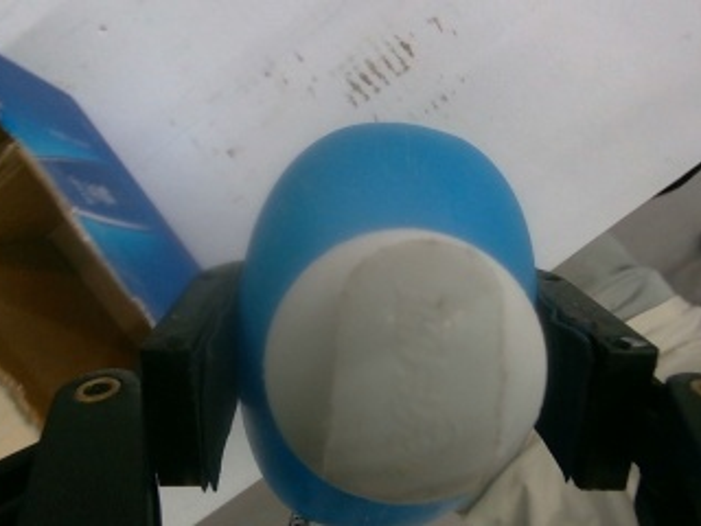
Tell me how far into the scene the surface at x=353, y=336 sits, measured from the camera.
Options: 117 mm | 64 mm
64 mm
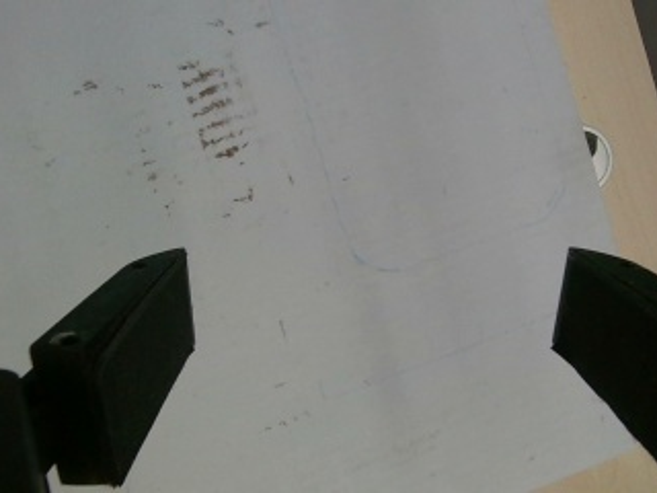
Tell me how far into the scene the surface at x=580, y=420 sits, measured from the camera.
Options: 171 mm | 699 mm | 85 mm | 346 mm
346 mm
